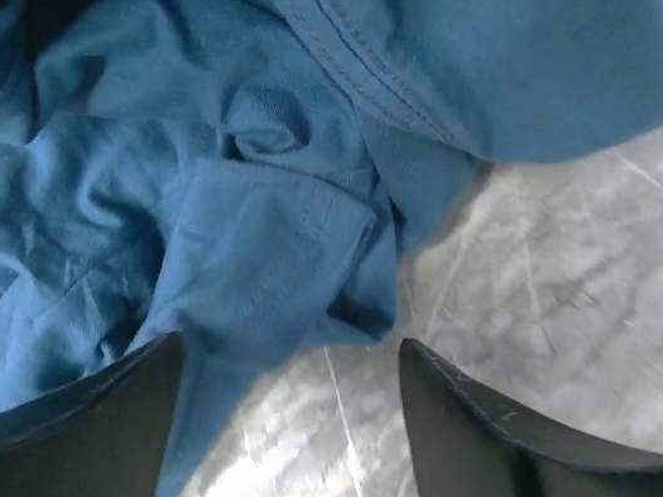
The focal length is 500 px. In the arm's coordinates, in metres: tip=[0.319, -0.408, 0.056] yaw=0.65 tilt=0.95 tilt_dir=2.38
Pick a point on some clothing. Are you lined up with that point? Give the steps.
Clothing: at (211, 162)
Where the gripper would land, going straight down: (295, 346)
Gap right in the image ≈ -0.025 m
Gap up in the image ≈ 0.058 m
Image right, in the arm's axes = (cos(yaw), sin(yaw)) = (cos(0.65), sin(0.65)) = (0.796, 0.605)
Image up, in the arm's axes = (-sin(yaw), cos(yaw)) = (-0.605, 0.796)
Move = gap right · image right + gap up · image up = -0.025 · (0.796, 0.605) + 0.058 · (-0.605, 0.796) = (-0.055, 0.031) m
New position = tip + move = (0.319, -0.408) + (-0.055, 0.031) = (0.264, -0.377) m
Length of the move = √((-0.055)² + 0.031²) = 0.063 m
Lined up (within 0.02 m)? 0.063 ≥ 0.02, so no
